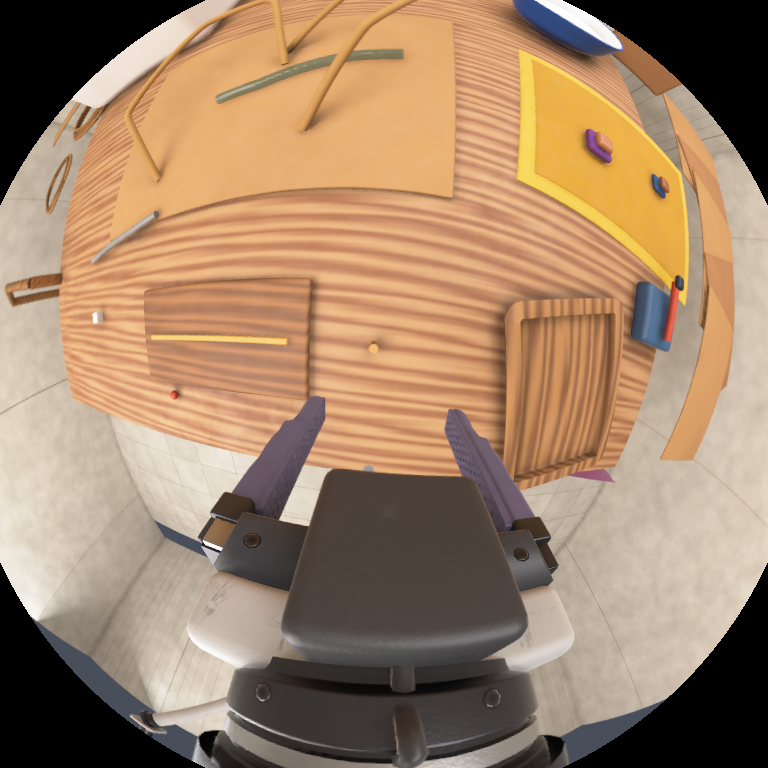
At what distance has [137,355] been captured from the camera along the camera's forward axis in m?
0.357

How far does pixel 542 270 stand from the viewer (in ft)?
1.017

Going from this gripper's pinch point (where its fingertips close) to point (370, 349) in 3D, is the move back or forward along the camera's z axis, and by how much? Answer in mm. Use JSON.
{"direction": "forward", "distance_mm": 158}

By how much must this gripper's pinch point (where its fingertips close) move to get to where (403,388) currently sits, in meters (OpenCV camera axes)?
(0.027, -0.014, 0.206)

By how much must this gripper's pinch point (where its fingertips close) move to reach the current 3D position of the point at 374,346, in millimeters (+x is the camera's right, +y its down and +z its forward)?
(-14, -68, 156)

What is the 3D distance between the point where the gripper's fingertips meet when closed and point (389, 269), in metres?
0.231

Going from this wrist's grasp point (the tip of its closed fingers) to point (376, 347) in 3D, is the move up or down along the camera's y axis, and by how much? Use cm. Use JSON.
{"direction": "up", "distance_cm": 6.7}

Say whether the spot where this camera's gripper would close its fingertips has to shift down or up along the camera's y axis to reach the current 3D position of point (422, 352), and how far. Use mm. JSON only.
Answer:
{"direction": "up", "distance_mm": 65}

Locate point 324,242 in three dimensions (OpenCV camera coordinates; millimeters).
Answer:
(-82, -194, 307)

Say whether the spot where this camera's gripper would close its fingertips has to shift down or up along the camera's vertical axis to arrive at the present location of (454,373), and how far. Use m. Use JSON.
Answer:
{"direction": "up", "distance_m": 0.036}

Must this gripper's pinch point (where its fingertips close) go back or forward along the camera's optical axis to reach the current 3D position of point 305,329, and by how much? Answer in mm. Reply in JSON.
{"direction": "forward", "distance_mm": 167}

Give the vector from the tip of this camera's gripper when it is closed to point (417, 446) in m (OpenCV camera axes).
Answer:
(0.053, 0.082, 0.238)

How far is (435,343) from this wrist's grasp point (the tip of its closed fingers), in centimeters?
21.2

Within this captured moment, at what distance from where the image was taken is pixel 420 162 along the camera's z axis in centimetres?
25.8

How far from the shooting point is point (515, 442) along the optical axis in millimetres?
375

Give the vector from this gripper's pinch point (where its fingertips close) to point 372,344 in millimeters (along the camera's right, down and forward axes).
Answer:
(-16, -71, 155)

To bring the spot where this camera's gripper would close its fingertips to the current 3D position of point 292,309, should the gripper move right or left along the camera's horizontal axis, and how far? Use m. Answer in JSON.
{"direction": "left", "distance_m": 0.127}

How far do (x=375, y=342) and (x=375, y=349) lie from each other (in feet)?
0.056
